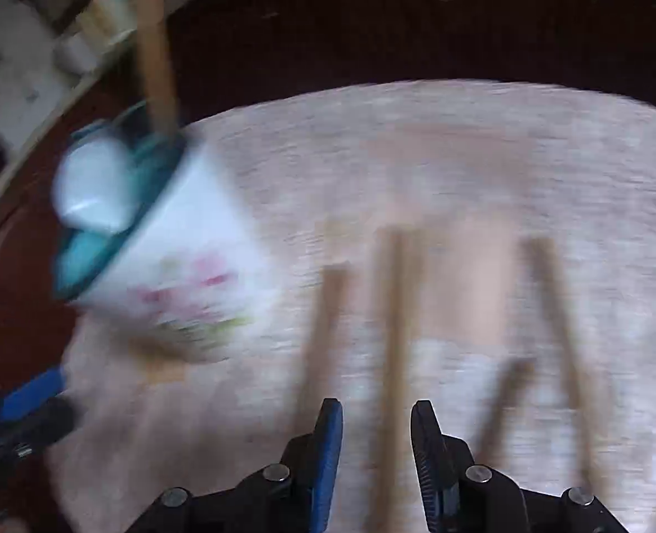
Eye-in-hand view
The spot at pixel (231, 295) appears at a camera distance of 20 centimeters.
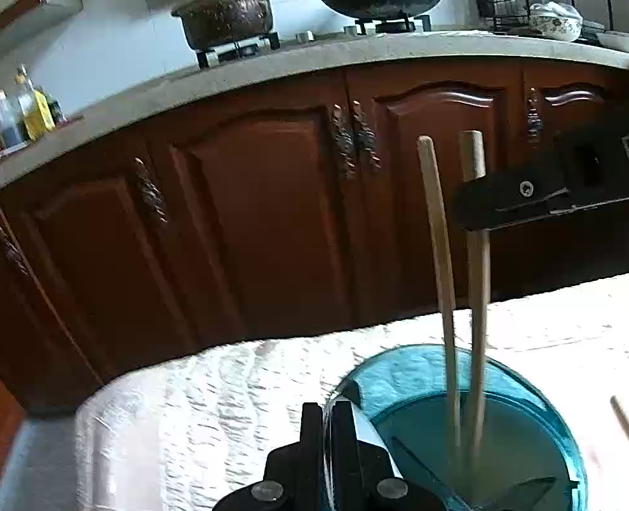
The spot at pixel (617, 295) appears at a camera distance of 28 centimeters.
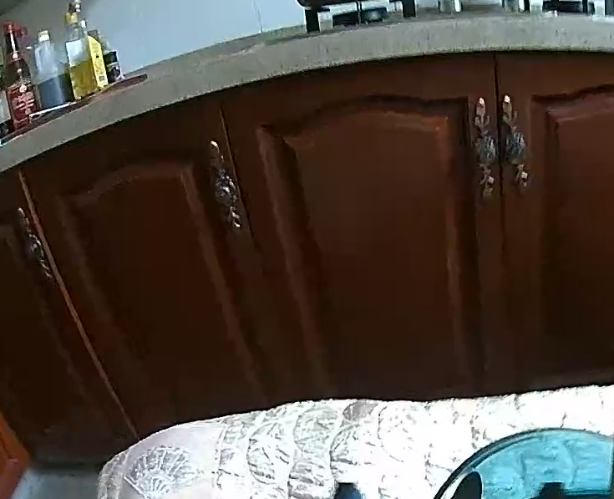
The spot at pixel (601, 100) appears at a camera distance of 67 centimeters.
